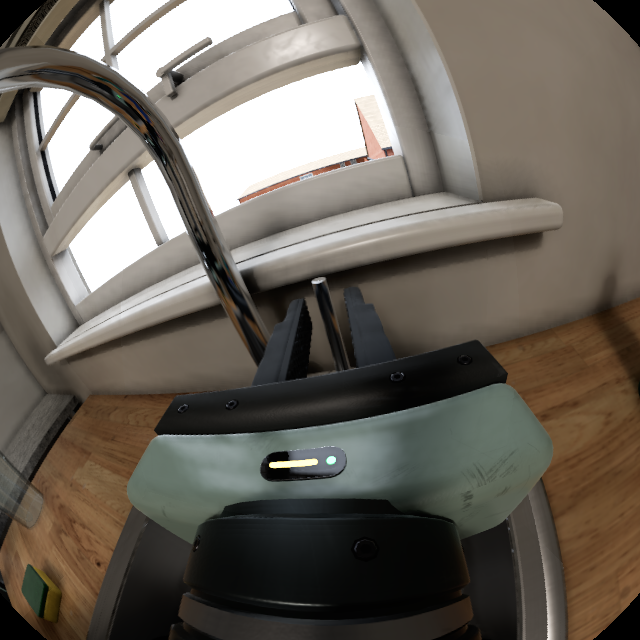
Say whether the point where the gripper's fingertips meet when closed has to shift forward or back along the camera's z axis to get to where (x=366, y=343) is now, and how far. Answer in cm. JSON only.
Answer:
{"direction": "back", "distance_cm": 8.0}

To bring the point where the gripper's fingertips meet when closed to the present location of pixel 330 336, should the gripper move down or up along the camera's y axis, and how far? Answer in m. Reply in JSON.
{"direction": "down", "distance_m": 0.021}

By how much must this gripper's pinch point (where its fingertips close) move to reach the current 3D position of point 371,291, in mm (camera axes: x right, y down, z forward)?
(45, -19, 60)

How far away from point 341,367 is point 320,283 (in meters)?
0.074

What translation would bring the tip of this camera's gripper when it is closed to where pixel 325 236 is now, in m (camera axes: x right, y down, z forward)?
(-0.001, -0.063, 0.024)

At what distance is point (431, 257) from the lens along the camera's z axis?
0.716ft

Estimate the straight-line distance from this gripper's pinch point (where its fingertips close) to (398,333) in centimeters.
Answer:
11.8

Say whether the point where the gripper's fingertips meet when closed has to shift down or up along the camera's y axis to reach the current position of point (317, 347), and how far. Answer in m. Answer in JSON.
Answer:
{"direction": "down", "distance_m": 0.041}

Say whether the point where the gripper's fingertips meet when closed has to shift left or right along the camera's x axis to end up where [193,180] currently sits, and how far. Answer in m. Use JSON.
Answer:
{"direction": "left", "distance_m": 0.088}

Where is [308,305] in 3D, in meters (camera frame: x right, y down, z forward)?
(-0.012, -0.015, 0.263)

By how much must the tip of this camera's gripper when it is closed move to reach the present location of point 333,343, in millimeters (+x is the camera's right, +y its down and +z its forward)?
(5, 26, 5)

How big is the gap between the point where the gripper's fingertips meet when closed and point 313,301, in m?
0.076

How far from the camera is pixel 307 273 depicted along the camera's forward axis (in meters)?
0.195

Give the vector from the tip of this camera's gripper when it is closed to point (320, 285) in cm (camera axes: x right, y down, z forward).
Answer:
(-0.5, -1.4, -1.9)

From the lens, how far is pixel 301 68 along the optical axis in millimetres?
208

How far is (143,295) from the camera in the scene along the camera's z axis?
1.097 feet

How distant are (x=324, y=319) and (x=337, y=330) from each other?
14mm

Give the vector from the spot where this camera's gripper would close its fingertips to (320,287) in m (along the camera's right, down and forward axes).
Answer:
(-0.005, -0.013, -0.018)

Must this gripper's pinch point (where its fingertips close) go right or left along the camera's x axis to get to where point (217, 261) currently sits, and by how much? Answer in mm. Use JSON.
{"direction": "left", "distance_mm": 75}
